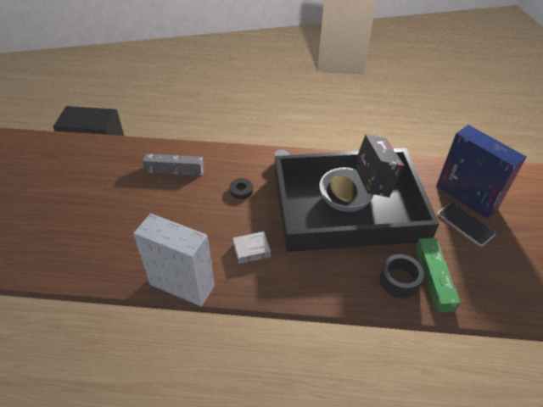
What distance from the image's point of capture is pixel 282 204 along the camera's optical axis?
1.290 m

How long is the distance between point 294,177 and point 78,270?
0.662 meters

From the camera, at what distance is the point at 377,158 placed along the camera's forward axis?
4.116 feet

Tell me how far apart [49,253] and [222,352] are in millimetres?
964

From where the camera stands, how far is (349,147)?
288.3 cm

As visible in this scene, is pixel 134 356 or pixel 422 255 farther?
pixel 134 356

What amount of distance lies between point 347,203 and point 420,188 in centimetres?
21.1

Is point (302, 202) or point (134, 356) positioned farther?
point (134, 356)

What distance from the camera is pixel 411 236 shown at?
1266mm

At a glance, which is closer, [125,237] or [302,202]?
[125,237]

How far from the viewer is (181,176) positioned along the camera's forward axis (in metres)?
1.451

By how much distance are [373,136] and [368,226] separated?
0.956 feet

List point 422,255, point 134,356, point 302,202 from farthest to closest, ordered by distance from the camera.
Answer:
point 134,356, point 302,202, point 422,255

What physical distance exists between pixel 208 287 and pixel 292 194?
1.323 ft

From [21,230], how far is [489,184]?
1.282 metres

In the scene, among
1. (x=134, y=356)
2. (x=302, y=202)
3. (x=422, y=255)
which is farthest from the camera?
(x=134, y=356)

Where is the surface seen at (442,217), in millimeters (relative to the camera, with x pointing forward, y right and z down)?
(1341, 483, 40)

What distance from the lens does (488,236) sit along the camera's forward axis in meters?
1.293

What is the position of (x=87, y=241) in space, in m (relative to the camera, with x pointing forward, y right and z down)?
(1.280, -0.496, 0.102)

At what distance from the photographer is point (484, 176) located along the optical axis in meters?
1.283

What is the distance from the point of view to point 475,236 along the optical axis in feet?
4.247

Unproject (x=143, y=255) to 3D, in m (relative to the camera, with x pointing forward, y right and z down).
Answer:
(1.091, -0.294, 0.120)

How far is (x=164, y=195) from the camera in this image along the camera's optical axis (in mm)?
1397
